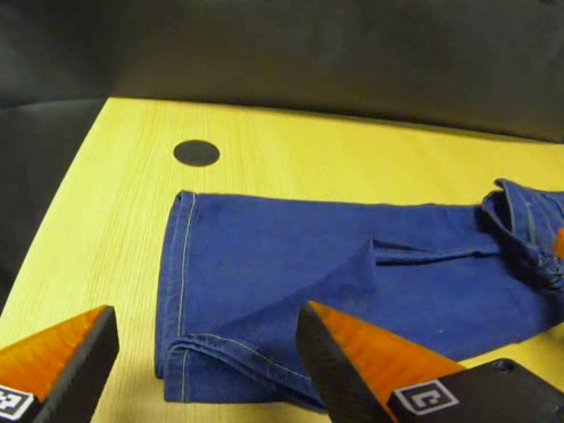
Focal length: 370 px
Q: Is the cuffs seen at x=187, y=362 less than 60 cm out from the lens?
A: Yes.
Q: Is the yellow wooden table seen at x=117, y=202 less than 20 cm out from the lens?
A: No.
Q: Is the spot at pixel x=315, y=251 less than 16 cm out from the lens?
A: No.
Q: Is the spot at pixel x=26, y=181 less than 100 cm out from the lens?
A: Yes.
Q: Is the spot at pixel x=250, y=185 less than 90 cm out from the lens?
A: Yes.
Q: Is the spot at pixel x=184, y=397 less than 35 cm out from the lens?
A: Yes.
